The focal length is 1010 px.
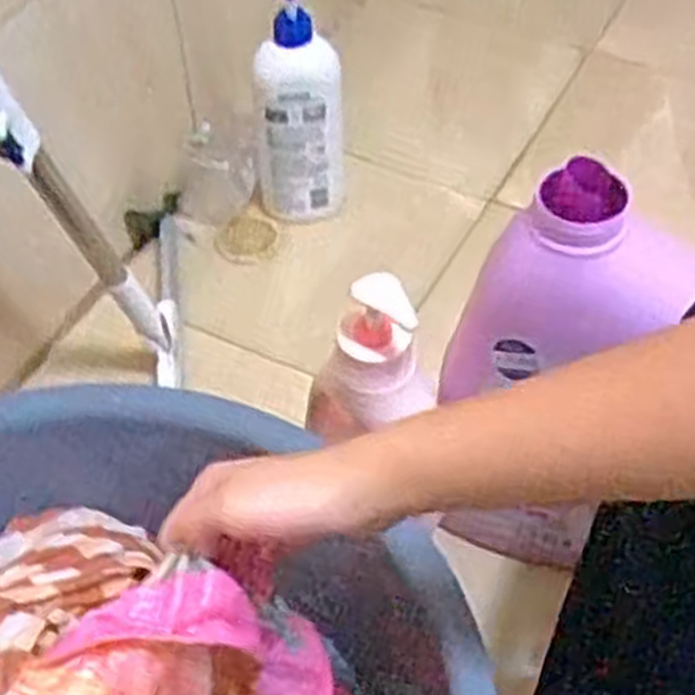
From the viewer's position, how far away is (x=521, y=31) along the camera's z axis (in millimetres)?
1287

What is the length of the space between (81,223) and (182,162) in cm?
28.1

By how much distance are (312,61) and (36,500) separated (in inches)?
18.86

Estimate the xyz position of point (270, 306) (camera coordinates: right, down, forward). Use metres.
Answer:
(-0.083, -0.040, 1.106)

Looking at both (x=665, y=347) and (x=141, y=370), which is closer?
(x=665, y=347)

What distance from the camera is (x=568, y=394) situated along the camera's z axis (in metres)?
0.390

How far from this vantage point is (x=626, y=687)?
518 mm

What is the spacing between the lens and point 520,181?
3.671 feet

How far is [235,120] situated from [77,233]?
0.308m

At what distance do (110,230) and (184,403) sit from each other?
0.410 m

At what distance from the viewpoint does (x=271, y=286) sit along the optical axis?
3.600 ft

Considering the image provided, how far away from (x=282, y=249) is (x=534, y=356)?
46.4cm

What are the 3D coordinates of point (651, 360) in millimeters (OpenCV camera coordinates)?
(111, 6, 376)

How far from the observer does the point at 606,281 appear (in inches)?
24.74

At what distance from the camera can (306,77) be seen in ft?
3.180

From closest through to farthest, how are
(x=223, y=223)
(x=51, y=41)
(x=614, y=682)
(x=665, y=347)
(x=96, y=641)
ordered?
(x=665, y=347), (x=96, y=641), (x=614, y=682), (x=51, y=41), (x=223, y=223)

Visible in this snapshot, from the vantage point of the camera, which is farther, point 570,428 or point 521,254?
point 521,254

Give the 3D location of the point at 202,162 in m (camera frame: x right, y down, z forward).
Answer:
(-0.145, -0.179, 1.055)

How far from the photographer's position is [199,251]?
1.076 metres

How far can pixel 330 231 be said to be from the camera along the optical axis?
3.535 feet

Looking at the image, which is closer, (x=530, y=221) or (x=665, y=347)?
(x=665, y=347)

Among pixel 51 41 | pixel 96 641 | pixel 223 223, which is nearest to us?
pixel 96 641

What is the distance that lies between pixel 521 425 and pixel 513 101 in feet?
3.410
